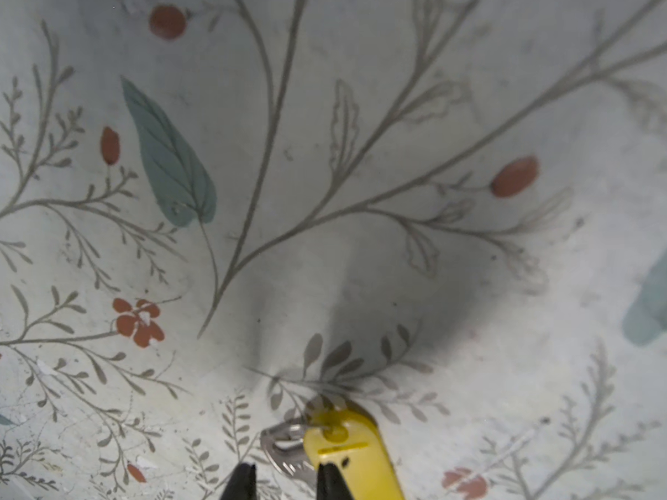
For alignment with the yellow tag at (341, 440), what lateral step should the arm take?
0.6 in right

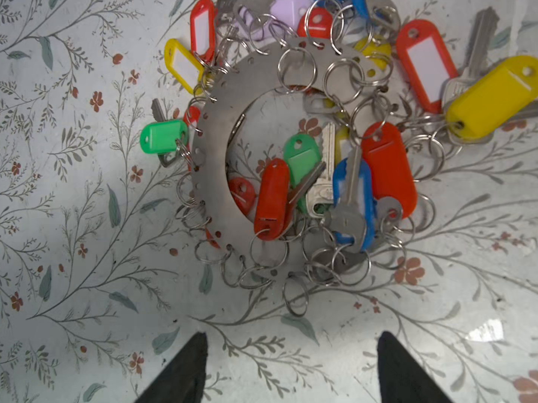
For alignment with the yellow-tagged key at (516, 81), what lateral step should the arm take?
4.3 in right

